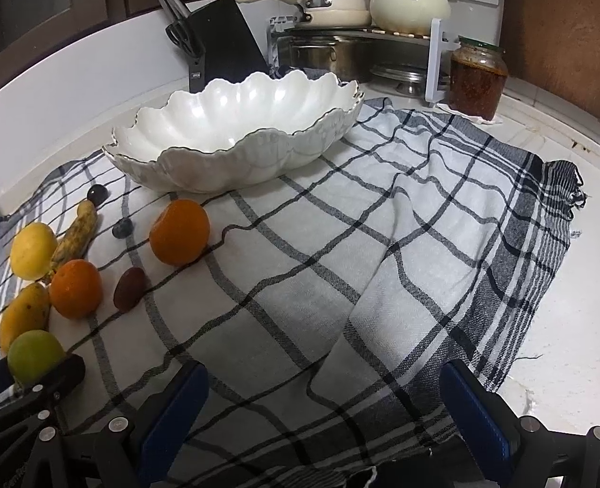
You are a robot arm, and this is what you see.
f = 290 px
What depth does the camera see point x=218, y=196 at? Answer in mm. Answer in JSON.
Answer: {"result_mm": 264}
How much distance lies between point x=104, y=147 and point x=91, y=357, point to point? Answer in mm. Answer in JSON.
Answer: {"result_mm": 198}
How much deeper does point x=496, y=88 sit in the image than point x=219, y=269? Answer in mm. Answer in JSON.
Answer: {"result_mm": 162}
Point x=91, y=357 and point x=104, y=147: which one is nearer to the camera? Answer in JSON.
Answer: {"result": "point x=91, y=357"}
depth of point x=495, y=323
Answer in mm. Answer in JSON.
Answer: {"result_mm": 139}
Looking at this photo, what's the depth of point x=369, y=481? Answer in mm. Answer in JSON.
Answer: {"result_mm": 182}
Point x=369, y=481 is how far from point x=496, y=88? Answer in mm. Answer in JSON.
Answer: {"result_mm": 566}
